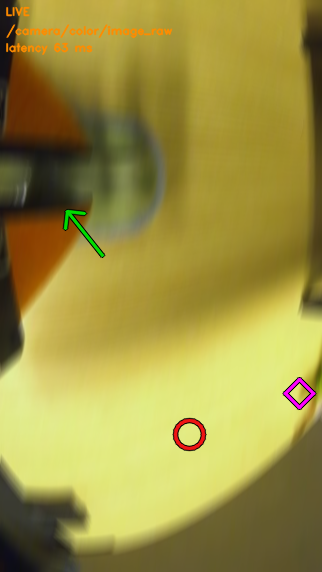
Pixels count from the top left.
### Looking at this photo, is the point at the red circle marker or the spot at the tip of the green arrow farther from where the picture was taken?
the point at the red circle marker

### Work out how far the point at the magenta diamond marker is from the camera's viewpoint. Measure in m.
0.433 metres

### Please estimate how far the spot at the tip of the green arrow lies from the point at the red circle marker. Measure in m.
0.276 metres

